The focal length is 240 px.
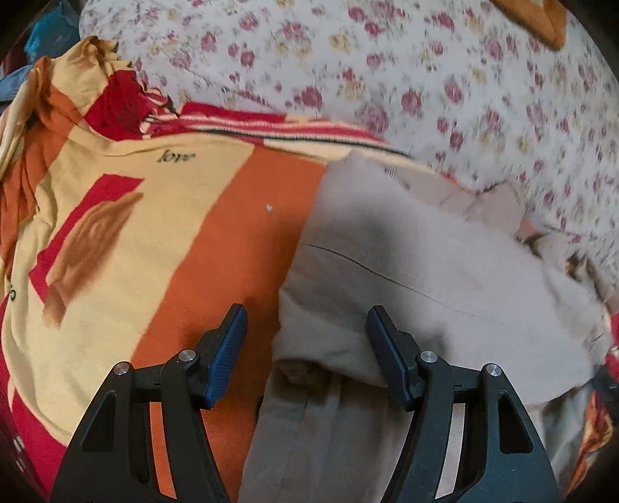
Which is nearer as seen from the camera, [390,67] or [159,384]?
[159,384]

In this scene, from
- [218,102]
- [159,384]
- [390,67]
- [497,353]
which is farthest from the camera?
[218,102]

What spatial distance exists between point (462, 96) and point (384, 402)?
0.310 meters

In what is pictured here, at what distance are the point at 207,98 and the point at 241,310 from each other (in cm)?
27.5

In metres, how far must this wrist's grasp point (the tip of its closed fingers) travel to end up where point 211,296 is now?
0.056

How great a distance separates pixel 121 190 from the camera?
0.582ft

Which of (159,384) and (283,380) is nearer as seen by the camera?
(159,384)

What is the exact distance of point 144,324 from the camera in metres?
0.112

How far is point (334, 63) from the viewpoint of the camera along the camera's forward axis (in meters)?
0.202

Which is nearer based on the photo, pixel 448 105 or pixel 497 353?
pixel 497 353

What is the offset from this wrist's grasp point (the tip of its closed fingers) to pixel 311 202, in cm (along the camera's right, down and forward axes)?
(0.4, -7.7, 6.2)

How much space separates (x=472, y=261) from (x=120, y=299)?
0.244m

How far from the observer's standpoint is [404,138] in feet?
0.766

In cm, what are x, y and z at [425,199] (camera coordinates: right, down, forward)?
(10.8, -4.9, 19.5)

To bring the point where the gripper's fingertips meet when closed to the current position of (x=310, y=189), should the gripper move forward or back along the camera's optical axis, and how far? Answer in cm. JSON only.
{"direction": "forward", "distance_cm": 7.2}

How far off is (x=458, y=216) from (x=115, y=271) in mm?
283

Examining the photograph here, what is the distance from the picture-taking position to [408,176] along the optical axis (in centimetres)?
21.2

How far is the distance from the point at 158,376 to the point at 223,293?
0.071 m

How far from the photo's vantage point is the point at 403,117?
0.723 feet

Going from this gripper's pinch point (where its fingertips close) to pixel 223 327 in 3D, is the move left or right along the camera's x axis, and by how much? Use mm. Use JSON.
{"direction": "left", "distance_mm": 36}

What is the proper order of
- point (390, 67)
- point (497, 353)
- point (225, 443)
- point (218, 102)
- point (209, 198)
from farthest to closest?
1. point (218, 102)
2. point (390, 67)
3. point (209, 198)
4. point (497, 353)
5. point (225, 443)

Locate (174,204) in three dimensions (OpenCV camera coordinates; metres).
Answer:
(-0.102, -0.038, 0.162)

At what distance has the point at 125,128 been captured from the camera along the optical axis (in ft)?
0.678

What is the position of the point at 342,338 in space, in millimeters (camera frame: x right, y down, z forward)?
(16, 38, 102)

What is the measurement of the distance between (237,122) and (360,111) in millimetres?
137

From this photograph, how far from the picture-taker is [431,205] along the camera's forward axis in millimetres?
192

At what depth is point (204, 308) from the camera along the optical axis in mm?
125
